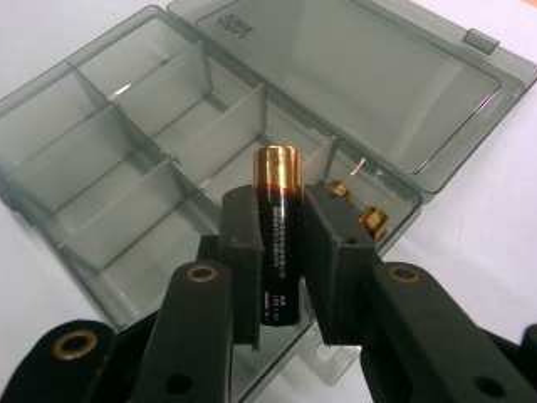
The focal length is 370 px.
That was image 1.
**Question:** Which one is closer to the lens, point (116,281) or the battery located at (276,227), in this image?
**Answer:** The battery located at (276,227)

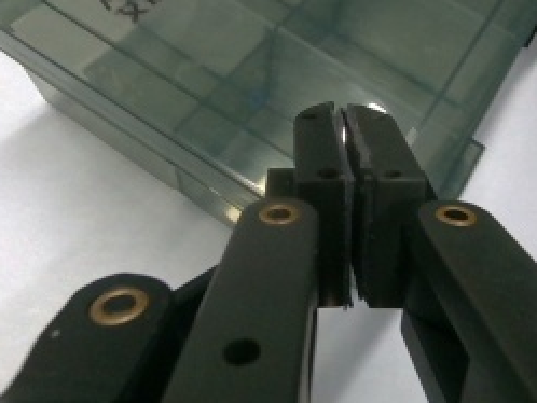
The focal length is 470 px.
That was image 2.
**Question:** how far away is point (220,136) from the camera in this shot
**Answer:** 16.9 centimeters

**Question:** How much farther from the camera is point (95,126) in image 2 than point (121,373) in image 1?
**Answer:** 9.8 centimeters

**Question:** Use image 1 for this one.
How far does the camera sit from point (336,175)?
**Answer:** 21.2 centimeters

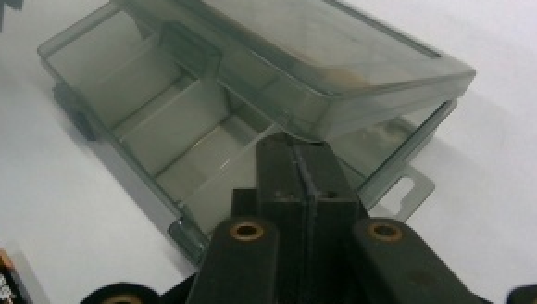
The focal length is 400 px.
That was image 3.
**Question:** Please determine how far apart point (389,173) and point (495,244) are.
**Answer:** 6.7 centimeters

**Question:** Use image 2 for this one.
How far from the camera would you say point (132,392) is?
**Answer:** 5.5 centimeters

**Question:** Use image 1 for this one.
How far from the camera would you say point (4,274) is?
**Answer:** 19.0 centimeters

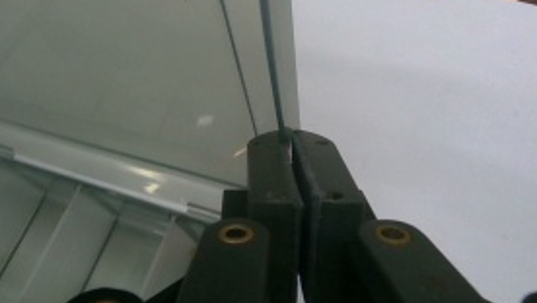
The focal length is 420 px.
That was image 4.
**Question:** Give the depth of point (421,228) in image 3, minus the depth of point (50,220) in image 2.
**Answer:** 4.2 centimeters

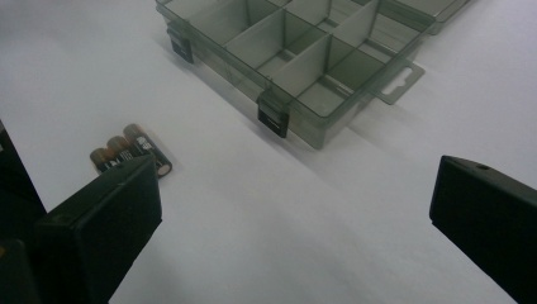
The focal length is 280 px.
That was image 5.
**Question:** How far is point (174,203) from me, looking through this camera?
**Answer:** 19.2 centimeters

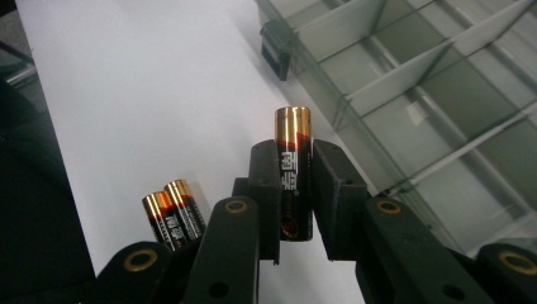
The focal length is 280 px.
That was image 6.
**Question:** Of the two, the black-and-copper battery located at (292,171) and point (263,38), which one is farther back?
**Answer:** Point (263,38)

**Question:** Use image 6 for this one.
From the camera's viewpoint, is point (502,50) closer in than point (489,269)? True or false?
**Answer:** False

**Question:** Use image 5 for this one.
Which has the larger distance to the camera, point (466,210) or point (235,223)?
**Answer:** Point (235,223)

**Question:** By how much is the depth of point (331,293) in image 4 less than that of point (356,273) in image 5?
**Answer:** 8.1 centimeters

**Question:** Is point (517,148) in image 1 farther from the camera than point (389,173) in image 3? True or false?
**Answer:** True

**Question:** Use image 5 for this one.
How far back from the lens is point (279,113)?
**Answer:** 18.3 centimeters

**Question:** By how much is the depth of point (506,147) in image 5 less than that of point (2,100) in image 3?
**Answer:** 7.8 centimeters

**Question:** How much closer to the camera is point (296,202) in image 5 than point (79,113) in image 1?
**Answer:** 3.7 centimeters

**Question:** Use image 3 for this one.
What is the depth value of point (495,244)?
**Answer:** 19.0 centimeters

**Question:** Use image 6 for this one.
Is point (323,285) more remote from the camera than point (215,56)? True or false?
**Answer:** False

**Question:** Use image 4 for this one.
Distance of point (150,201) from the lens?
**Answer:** 22.0 centimeters

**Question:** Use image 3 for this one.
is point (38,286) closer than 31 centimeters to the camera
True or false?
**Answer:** True

